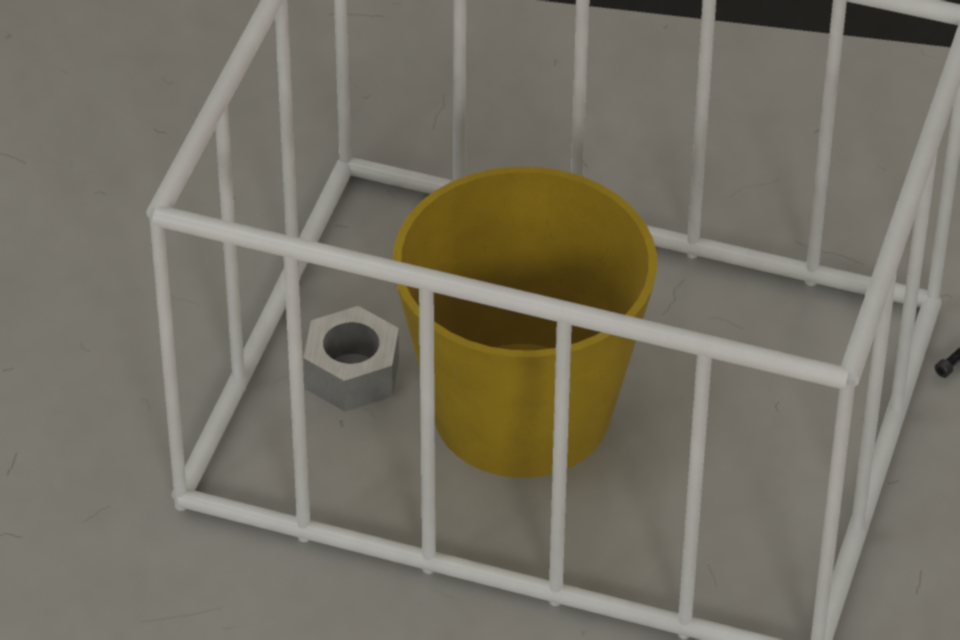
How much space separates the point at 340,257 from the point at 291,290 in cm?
2.7

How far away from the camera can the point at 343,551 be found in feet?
4.155

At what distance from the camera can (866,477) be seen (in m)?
1.242

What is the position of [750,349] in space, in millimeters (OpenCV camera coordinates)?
(84, 9, 1130)

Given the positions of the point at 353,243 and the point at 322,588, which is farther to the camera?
the point at 353,243

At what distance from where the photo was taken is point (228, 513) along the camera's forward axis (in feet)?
4.166

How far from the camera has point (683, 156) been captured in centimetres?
140.1

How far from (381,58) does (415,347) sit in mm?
207

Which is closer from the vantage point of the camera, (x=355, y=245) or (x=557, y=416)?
(x=557, y=416)

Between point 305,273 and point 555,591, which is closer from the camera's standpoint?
point 555,591

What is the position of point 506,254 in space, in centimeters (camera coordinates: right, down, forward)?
(0.9, -2.3, 130.4)

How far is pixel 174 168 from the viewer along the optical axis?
3.884ft

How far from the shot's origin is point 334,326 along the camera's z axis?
4.318 ft

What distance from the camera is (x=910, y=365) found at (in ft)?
4.319

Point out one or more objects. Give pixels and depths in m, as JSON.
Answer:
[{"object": "cup", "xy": [539, 255], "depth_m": 1.304}]

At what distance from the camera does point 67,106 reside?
4.654 feet

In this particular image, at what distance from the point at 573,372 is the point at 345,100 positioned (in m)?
0.181

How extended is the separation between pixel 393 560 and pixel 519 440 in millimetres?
61
